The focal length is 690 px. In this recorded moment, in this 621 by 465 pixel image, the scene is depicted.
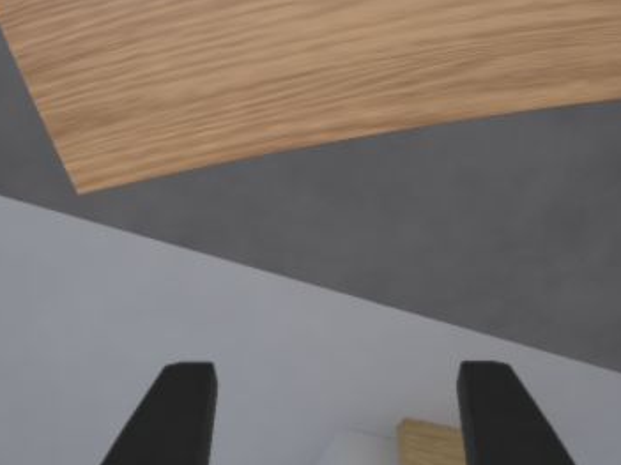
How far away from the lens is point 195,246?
1.338ft

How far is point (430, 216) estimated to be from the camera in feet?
1.286

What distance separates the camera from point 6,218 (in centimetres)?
132.9

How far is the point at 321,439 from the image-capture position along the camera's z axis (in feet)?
5.799
